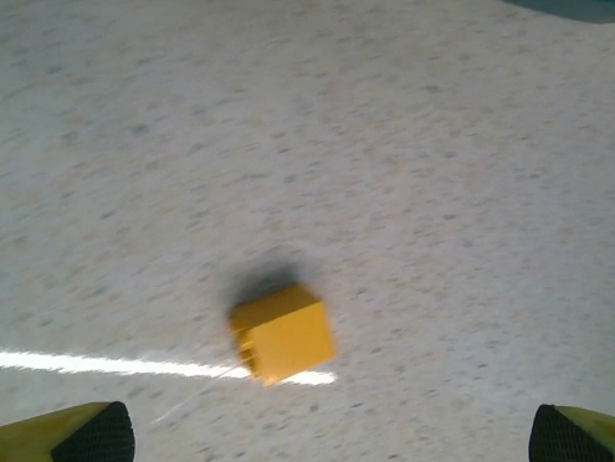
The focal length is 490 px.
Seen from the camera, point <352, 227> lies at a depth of 26.3 cm.
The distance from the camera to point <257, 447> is 26.5 cm.
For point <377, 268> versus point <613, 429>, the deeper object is point <377, 268>.
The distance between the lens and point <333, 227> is 25.9 cm.
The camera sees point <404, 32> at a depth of 25.5 cm.
